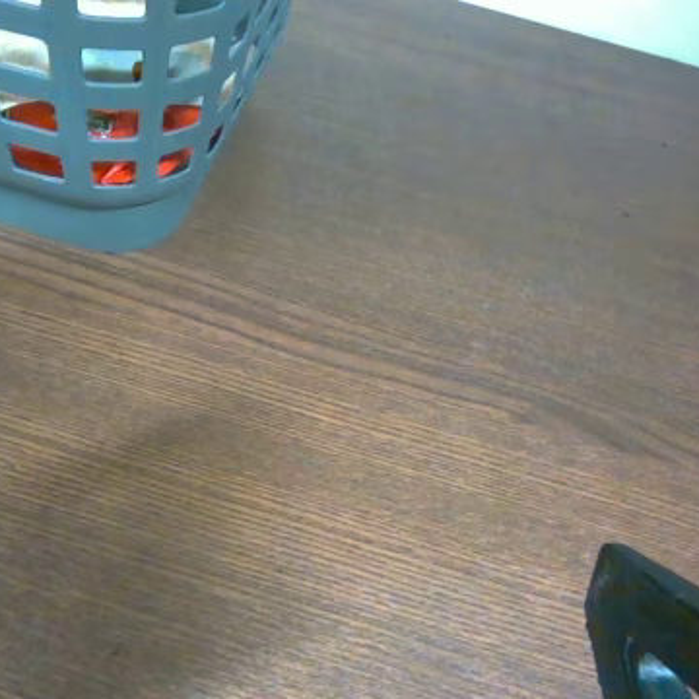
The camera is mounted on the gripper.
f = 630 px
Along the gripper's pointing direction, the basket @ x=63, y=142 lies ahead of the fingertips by 160 millimetres.
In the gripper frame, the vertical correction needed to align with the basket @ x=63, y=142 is 45 millimetres up.
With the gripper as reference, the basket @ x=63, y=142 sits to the left.
